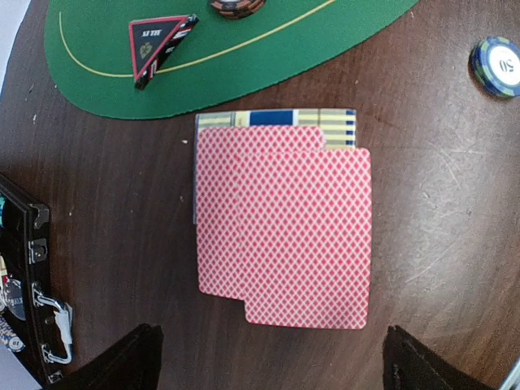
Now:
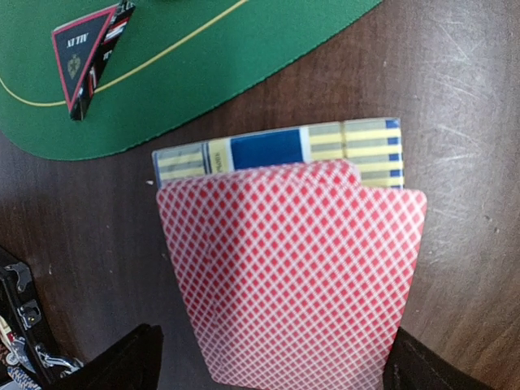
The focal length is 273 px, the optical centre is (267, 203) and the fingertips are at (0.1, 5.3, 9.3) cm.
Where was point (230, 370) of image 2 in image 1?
[218, 283]
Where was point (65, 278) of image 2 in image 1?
[83, 219]
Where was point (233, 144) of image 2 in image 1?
[251, 114]
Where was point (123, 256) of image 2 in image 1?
[146, 197]
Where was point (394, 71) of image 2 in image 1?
[362, 87]
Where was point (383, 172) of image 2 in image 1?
[341, 141]
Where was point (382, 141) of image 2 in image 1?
[342, 122]
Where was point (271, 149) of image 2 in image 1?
[273, 121]
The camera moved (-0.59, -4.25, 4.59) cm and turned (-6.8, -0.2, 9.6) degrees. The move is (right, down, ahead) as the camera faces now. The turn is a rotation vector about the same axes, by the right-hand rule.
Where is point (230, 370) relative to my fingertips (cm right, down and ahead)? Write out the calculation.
In image 1: (218, 283)
Lens distortion: too large to triangulate
Estimated depth ≈ 9.8 cm
Right of the camera ≈ -1.5 cm
Down from the camera ≈ 6.9 cm
From the fingertips = (right, down, depth) − fingertips = (-1.5, 6.9, 9.8) − (0.1, 5.3, 9.3) = (-1.6, 1.6, 0.5) cm
Would closing now pinch that exact spot? maybe
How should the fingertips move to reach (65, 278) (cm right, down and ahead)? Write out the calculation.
In image 1: (83, 219)
Lens distortion: too large to triangulate
Estimated depth ≈ 17.1 cm
Right of the camera ≈ -16.0 cm
Down from the camera ≈ 5.9 cm
From the fingertips = (right, down, depth) − fingertips = (-16.0, 5.9, 17.1) − (0.1, 5.3, 9.3) = (-16.1, 0.6, 7.8) cm
Would closing now pinch that exact spot? no
